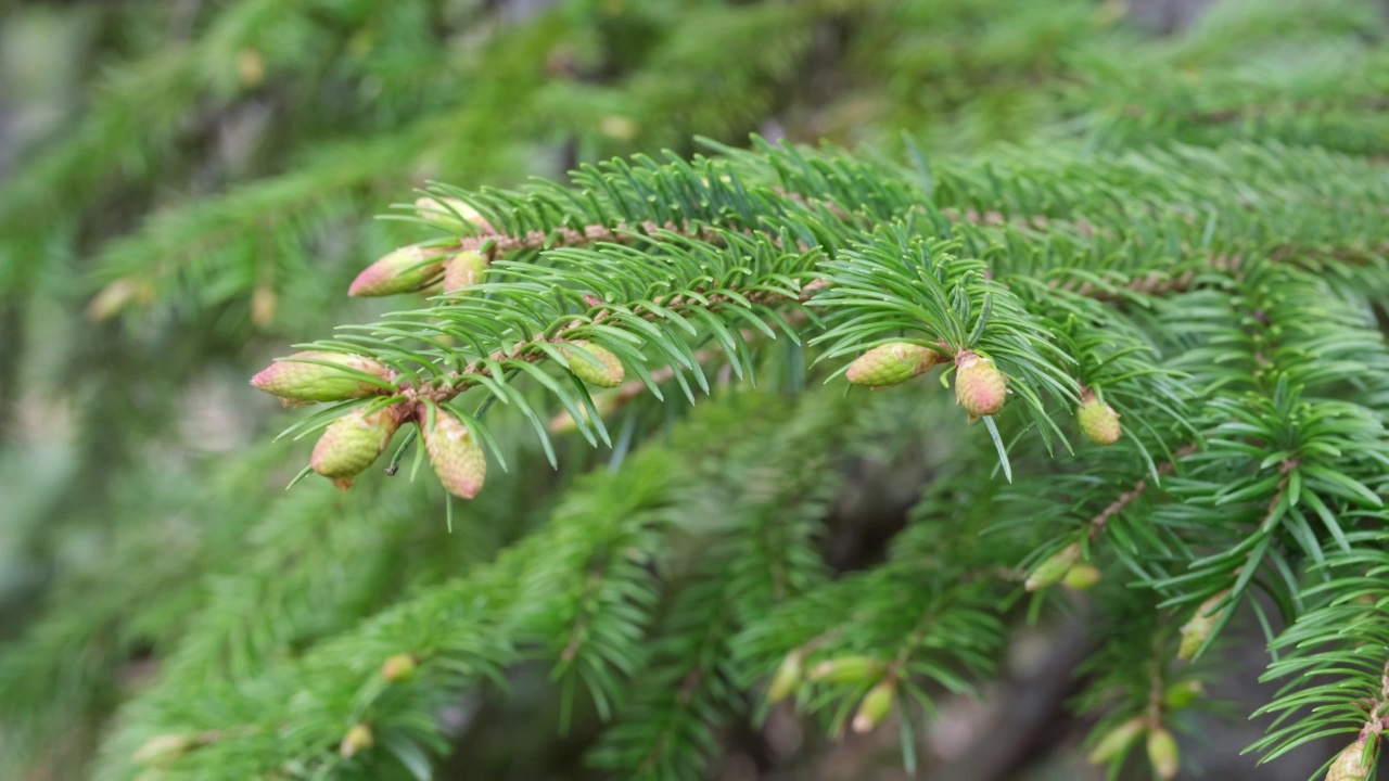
From the image, the width of the immature cone seen at <321, 376> is estimated at 0.7 cm.
In real life, the immature cone seen at <321, 376> is about 2.1 cm long.
Measured from the camera, the immature cone seen at <321, 376> is 18.6 cm away.
